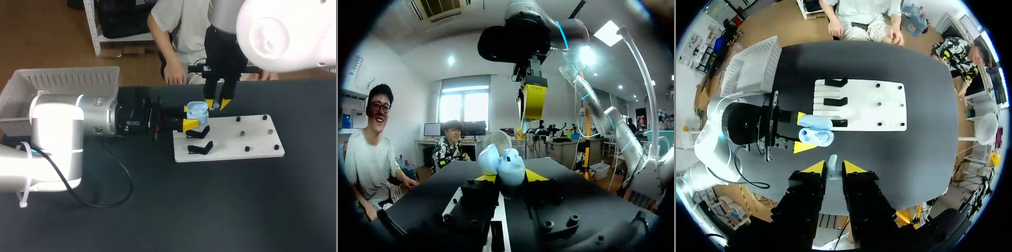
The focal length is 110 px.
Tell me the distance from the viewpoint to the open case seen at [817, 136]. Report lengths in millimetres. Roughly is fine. 152 mm
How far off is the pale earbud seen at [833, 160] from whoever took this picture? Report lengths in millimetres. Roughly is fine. 105 mm
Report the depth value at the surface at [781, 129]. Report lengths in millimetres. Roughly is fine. 345 mm
